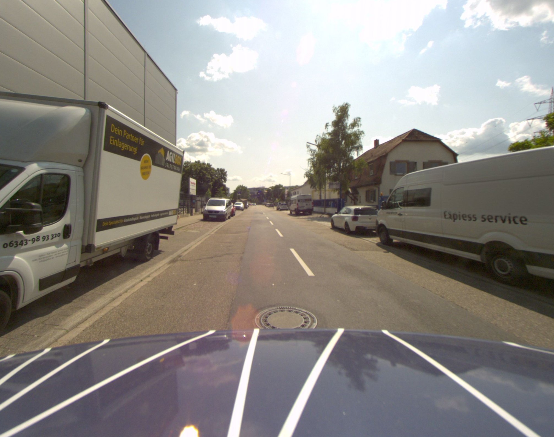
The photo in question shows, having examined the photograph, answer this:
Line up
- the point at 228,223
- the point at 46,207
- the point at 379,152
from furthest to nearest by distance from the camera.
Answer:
the point at 379,152, the point at 228,223, the point at 46,207

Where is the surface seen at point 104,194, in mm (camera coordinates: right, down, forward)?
(-2897, -401, 3926)

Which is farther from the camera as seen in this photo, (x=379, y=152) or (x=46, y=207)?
(x=379, y=152)

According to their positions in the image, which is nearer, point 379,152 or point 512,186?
point 512,186

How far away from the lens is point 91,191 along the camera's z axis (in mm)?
3645

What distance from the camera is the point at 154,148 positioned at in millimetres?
5575

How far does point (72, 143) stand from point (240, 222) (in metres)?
17.2

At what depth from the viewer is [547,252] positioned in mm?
4444

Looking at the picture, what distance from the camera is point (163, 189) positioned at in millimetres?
6508

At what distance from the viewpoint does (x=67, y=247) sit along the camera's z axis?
3437 millimetres

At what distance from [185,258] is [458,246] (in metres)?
7.26

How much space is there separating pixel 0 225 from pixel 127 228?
242 centimetres

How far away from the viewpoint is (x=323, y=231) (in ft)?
48.5

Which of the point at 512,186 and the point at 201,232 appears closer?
the point at 512,186

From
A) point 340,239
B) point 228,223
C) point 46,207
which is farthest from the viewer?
point 228,223

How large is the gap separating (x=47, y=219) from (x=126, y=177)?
5.17ft

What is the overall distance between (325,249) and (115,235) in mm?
6686

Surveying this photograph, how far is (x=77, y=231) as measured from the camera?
3628 mm

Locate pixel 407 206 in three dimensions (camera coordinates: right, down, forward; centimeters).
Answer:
(399, -42, 812)

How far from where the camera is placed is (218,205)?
21.9 m

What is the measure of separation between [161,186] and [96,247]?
2.70 m

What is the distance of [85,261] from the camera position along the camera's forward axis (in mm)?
3684

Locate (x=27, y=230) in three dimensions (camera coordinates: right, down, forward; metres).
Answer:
(-2.92, 0.14, 2.70)
